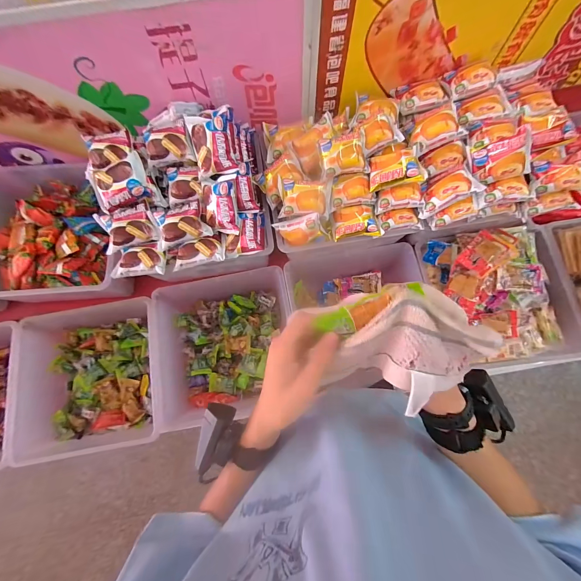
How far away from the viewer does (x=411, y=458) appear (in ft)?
0.982

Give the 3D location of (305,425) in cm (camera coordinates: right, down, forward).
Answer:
(1.8, 16.6, 34.6)

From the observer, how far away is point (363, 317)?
0.264 metres

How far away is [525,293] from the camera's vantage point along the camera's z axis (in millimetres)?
567

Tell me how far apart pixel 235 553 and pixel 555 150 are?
2.571 ft

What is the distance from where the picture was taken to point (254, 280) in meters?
0.807

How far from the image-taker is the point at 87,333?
0.679 metres

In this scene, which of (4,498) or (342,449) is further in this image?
(4,498)

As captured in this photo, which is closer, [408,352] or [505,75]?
[408,352]

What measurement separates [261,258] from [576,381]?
1.753m

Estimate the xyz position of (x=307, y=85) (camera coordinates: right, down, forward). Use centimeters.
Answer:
(3.3, -39.2, 54.0)

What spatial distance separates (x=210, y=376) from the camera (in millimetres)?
652

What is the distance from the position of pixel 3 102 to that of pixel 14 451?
63.2cm

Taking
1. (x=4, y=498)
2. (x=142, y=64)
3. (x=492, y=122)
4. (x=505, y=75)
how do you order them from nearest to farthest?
(x=142, y=64)
(x=492, y=122)
(x=505, y=75)
(x=4, y=498)

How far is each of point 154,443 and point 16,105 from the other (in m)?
1.330

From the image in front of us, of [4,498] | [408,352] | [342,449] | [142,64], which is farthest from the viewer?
[4,498]

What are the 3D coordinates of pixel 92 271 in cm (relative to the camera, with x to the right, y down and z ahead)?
(-41.4, -3.9, 59.0)

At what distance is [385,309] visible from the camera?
0.836ft

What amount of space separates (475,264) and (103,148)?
2.357ft

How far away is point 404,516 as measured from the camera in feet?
0.708

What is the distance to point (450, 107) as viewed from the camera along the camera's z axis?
49.8 cm

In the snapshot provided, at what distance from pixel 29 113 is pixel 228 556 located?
2.349ft
